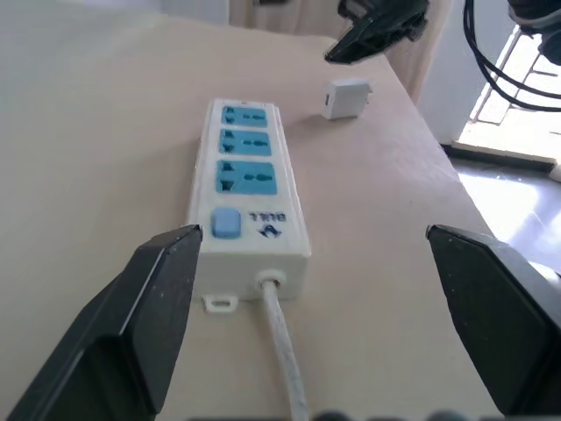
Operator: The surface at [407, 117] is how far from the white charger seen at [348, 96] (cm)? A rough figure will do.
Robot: Around 9 cm.
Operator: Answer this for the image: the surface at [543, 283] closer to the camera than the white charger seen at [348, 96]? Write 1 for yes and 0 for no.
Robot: 1
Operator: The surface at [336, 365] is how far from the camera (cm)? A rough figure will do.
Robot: Around 15 cm.
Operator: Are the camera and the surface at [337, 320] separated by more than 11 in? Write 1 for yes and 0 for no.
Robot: 0
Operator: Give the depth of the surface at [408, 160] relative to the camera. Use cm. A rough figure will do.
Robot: Around 30 cm.
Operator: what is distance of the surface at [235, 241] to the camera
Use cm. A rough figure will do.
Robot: Around 15 cm.
